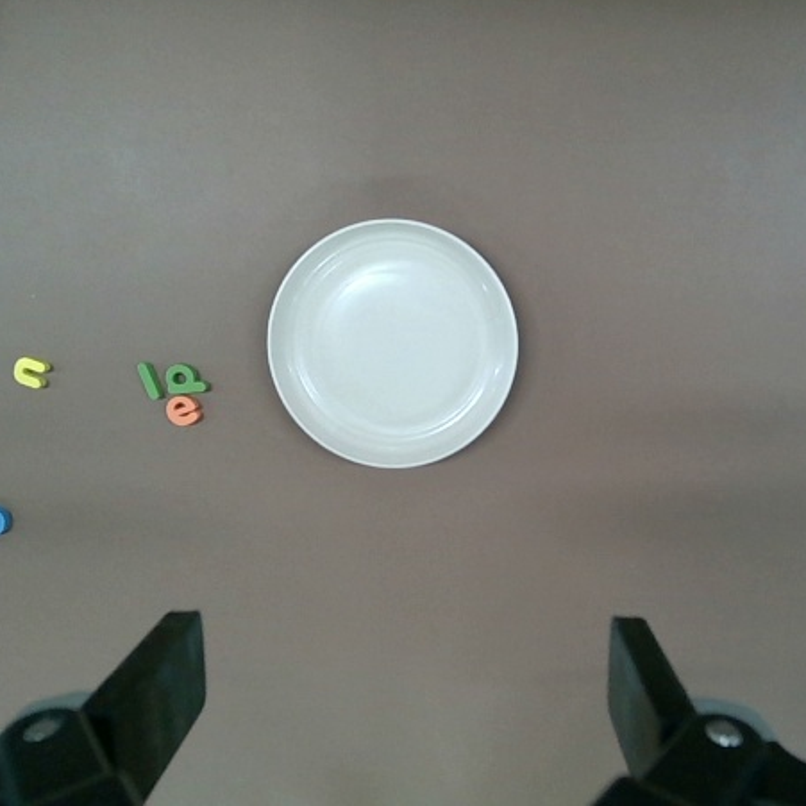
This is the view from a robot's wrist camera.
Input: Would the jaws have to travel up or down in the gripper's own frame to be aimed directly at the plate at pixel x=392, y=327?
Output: Up.
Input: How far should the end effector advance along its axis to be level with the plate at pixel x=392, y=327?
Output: 41.3 cm.
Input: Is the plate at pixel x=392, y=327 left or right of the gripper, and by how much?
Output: Left 3.9 cm.
